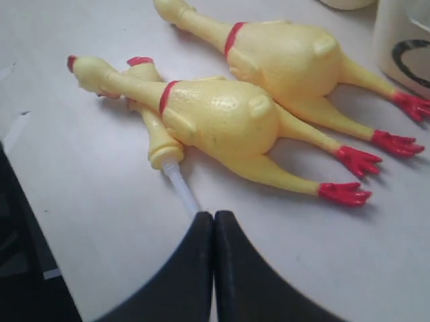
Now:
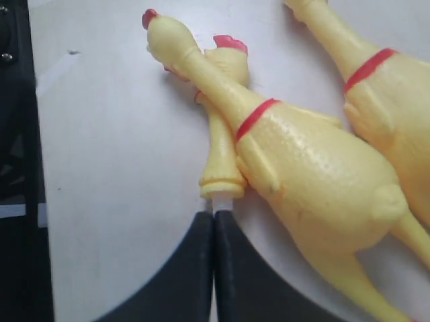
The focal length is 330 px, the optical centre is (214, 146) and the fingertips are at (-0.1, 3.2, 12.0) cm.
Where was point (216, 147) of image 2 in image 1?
[152, 130]
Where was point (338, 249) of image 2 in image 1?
[247, 152]
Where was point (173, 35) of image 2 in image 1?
[92, 65]
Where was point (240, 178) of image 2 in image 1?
[174, 141]
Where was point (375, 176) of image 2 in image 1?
[248, 94]
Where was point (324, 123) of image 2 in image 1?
[211, 80]
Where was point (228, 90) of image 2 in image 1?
[142, 86]
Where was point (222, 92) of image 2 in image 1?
[139, 89]
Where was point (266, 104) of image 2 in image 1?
[171, 84]
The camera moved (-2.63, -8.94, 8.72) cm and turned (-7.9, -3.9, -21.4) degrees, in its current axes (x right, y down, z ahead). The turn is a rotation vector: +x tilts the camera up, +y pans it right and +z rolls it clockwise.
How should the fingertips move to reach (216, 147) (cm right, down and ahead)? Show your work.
In image 1: (152, 130)
Lens distortion: small
Without the rotation = (152, 130) rotated by (7.9, 3.9, 21.4) degrees = (192, 67)
Parallax in y = 67 - 147 = -80 px
Pixels from centre = 67 - 146 = -79 px
Depth = (focal length * move down - pixels from centre * move ahead) / parallax = (330 * (-8.94) - (-79) * 8.72) / (-80) = (-2950.2 - (-688.88)) / (-80) = -2261.32 / (-80) = 28.3 cm
Right of the camera = (x - centre x) * depth / focal length = (216 - 214) * 28.3 / 330 = 0.2 cm
Down from the camera = (y - centre y) * depth / focal length = (147 - 146) * 28.3 / 330 = 0.1 cm
Offset = (right, down, depth) - fingertips = (0.2, 0.1, 28.3) - (-0.1, 3.2, 12.0) = (0.3, -3.1, 16.3) cm
Between the fingers? no
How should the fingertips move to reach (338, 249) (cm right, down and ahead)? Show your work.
In image 1: (247, 152)
Lens distortion: small
Without the rotation = (247, 152) rotated by (7.9, 3.9, 21.4) degrees = (274, 123)
Parallax in y = 123 - 249 = -126 px
Pixels from centre = 123 - 146 = -23 px
Depth = (focal length * move down - pixels from centre * move ahead) / parallax = (330 * (-8.94) - (-23) * 8.72) / (-126) = (-2950.2 - (-200.56)) / (-126) = -2749.64 / (-126) = 21.8 cm
Right of the camera = (x - centre x) * depth / focal length = (338 - 214) * 21.8 / 330 = 8.2 cm
Down from the camera = (y - centre y) * depth / focal length = (249 - 146) * 21.8 / 330 = 6.8 cm
Offset = (right, down, depth) - fingertips = (8.2, 6.8, 21.8) - (-0.1, 3.2, 12.0) = (8.3, 3.6, 9.8) cm
Between the fingers? no
